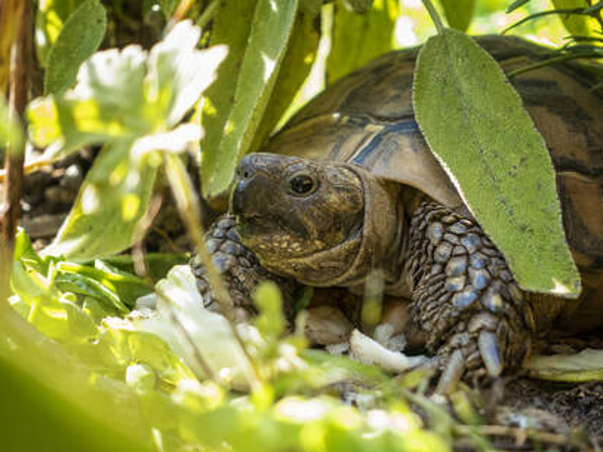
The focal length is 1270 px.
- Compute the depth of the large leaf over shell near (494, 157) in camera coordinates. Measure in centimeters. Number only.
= 35.6
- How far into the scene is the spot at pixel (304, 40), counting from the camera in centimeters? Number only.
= 44.3
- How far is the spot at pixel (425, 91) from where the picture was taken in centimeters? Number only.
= 37.3
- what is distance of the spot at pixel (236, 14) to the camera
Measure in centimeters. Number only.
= 41.5
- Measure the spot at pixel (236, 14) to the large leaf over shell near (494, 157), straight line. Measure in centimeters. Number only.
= 10.9
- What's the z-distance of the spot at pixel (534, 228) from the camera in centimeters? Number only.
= 34.2
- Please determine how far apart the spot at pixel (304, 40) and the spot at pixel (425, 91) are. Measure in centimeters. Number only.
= 8.3
